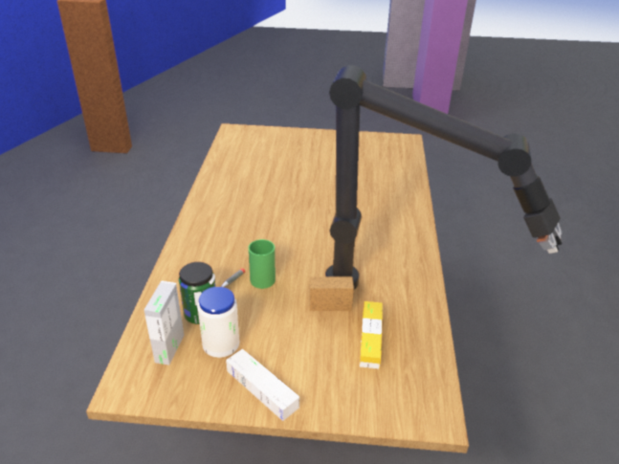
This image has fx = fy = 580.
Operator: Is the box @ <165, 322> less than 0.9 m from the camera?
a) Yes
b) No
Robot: b) No
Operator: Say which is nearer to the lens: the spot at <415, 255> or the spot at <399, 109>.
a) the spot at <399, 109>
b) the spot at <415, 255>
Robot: a) the spot at <399, 109>
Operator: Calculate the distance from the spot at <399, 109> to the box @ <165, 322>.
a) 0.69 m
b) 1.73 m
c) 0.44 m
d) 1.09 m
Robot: a) 0.69 m
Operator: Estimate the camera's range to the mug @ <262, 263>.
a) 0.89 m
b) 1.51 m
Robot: b) 1.51 m
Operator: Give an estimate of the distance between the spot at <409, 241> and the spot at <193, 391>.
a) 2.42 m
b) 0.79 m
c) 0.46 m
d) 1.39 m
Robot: b) 0.79 m
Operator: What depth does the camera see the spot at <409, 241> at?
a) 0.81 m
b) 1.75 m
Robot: b) 1.75 m
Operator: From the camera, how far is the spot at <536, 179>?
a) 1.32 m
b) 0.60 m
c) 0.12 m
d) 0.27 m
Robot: a) 1.32 m
